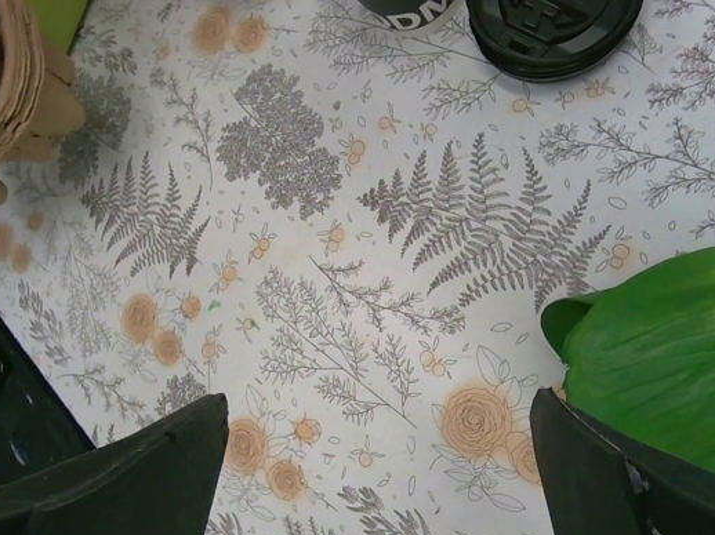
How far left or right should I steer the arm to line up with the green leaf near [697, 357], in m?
Right: 0.126 metres.

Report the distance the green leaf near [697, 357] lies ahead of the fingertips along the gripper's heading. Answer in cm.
~5.1 centimetres.

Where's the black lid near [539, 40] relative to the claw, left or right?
Right.

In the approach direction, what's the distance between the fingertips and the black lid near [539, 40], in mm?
~230 millimetres.

